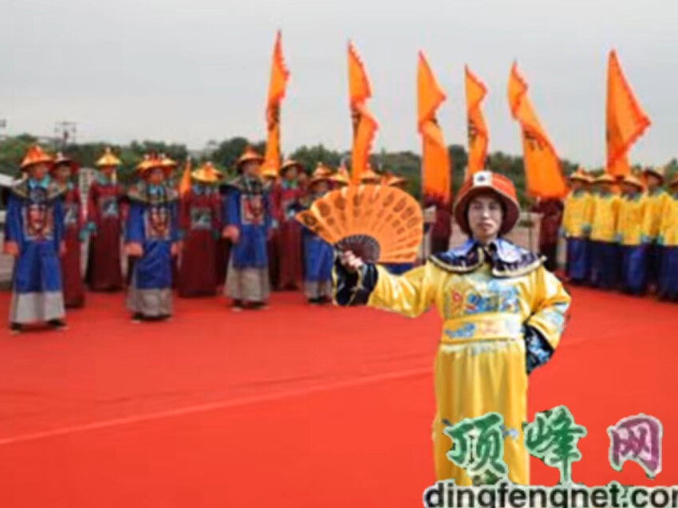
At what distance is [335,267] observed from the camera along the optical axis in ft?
7.96

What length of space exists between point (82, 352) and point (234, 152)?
14.7 m

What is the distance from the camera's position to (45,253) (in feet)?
21.6

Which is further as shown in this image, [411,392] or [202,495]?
[411,392]

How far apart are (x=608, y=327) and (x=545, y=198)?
3.70 metres

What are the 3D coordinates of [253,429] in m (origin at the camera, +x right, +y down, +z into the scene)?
(-0.45, 0.93, 4.01)

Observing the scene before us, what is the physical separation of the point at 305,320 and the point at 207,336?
1.29 m

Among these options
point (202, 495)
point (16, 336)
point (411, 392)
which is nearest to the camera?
point (202, 495)

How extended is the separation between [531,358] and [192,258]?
6887mm

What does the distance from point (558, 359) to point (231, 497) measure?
3213 millimetres

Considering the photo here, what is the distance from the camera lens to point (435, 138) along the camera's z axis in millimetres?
10076

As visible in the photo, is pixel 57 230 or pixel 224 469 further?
pixel 57 230

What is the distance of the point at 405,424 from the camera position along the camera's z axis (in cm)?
414

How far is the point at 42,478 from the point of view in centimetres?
333

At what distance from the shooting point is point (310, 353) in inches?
232

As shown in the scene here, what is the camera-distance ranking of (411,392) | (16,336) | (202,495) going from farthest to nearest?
(16,336) → (411,392) → (202,495)

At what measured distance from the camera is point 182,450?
12.1 ft

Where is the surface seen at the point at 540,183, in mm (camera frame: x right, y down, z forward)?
(2578, -899, 9667)

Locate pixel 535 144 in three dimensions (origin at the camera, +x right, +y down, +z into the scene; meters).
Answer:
(2.43, -1.36, 9.34)

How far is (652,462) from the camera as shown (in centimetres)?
257

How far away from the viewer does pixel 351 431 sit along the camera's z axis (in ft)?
13.1

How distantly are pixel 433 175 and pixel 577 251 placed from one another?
222 centimetres

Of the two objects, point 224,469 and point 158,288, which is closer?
point 224,469
